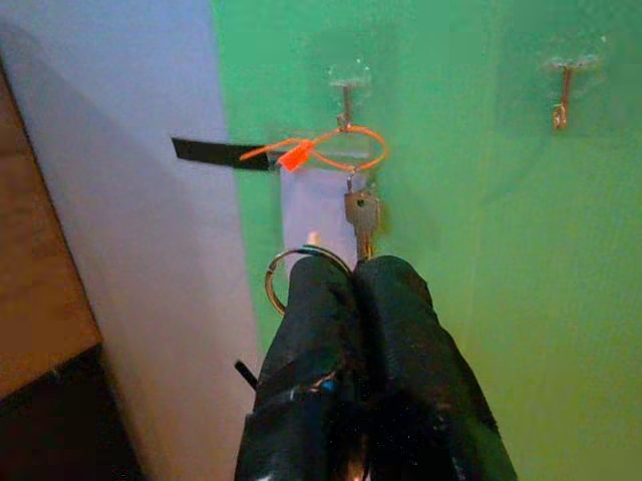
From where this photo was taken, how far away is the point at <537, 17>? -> ~17.0 centimeters
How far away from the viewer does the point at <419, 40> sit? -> ~19.7 centimeters
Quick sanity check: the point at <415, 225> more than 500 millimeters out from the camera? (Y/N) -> N
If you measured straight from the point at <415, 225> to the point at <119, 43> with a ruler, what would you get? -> ~27.1 centimeters
